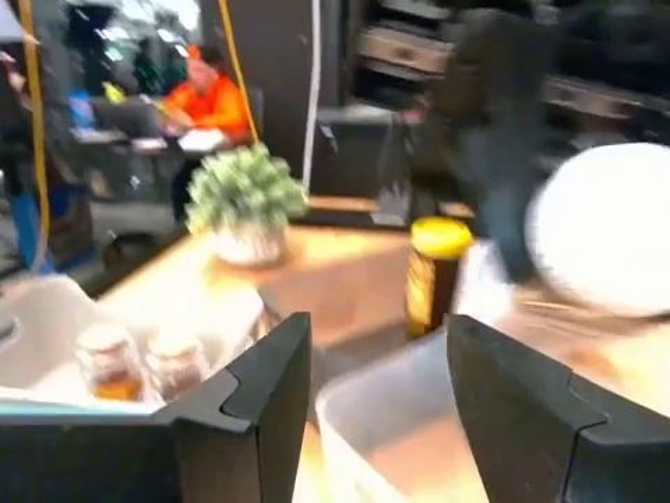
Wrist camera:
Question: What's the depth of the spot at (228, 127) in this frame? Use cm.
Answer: 235.5

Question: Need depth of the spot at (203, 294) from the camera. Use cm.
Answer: 51.8

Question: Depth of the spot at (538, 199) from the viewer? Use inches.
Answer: 5.4

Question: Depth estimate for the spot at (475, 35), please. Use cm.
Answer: 14.5

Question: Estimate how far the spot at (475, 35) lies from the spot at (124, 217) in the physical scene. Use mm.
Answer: 3501

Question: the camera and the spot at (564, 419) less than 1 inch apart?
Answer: no

